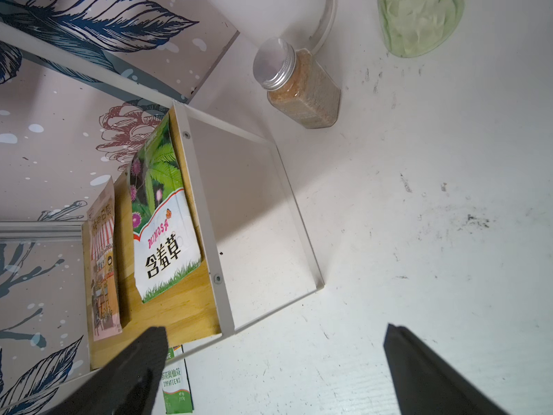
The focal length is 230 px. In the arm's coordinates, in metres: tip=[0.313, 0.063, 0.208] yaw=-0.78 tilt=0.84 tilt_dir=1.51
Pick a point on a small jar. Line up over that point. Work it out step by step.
Small jar: pixel (304, 94)
Spot straight below the gripper: (385, 276)
Gap right in the picture: about -0.048 m
Gap up in the picture: about 0.172 m
Picture right, in the arm's axes = (cos(yaw), sin(yaw)) = (cos(-0.78), sin(-0.78)) = (0.711, -0.703)
Picture up, in the arm's axes = (-sin(yaw), cos(yaw)) = (0.703, 0.711)
Move = gap right * picture right + gap up * picture up = -0.048 * (0.711, -0.703) + 0.172 * (0.703, 0.711) = (0.087, 0.156) m
Target = tip + move = (0.313, 0.063) + (0.087, 0.156) = (0.400, 0.219) m
Length of the move = sqrt(0.087^2 + 0.156^2) = 0.179 m
Lined up before the move (within 0.02 m)? 0.179 >= 0.02, so no
